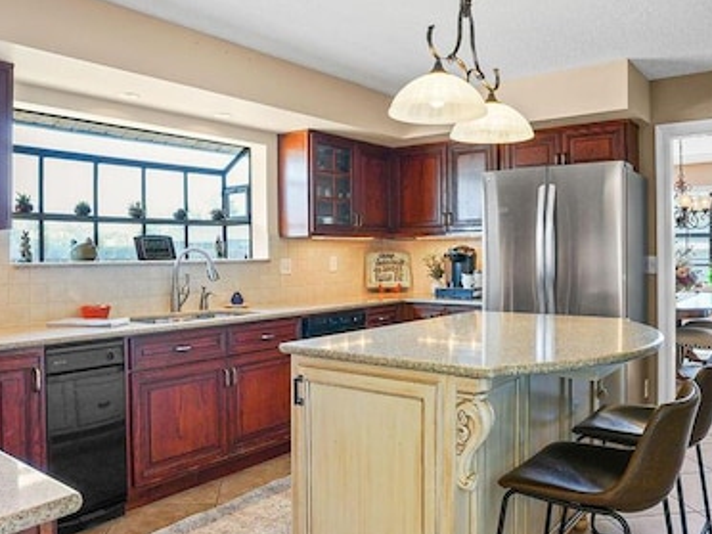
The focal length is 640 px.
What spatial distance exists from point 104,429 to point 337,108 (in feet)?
8.20

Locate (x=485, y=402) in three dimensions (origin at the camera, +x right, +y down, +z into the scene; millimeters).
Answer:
(349, 366, 1752)

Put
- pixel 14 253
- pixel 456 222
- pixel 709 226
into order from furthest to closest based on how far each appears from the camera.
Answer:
1. pixel 709 226
2. pixel 456 222
3. pixel 14 253

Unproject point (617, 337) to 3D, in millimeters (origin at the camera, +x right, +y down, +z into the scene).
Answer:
(902, 243, 2236)

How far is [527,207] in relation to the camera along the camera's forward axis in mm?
4256

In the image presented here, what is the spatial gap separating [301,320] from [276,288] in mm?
684

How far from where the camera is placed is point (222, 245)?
4.46 metres

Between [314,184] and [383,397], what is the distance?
9.23 feet

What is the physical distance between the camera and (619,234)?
3.89 meters

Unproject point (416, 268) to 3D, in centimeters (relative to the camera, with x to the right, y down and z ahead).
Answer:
(52, 1, 559)

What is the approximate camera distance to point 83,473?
9.51 ft

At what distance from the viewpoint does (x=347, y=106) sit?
174 inches

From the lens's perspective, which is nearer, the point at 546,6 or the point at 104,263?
the point at 546,6

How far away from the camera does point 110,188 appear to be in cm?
383

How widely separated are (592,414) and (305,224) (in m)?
2.41

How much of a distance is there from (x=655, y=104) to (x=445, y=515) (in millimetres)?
3639

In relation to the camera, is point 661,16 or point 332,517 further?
point 661,16

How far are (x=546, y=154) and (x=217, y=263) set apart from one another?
2.36m

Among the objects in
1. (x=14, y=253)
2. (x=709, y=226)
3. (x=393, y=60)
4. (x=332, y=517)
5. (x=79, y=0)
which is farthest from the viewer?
(x=709, y=226)

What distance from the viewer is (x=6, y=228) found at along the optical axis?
2946mm

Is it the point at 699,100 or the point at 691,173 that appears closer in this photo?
the point at 699,100

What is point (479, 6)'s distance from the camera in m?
3.08

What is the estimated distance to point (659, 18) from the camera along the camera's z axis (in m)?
3.23
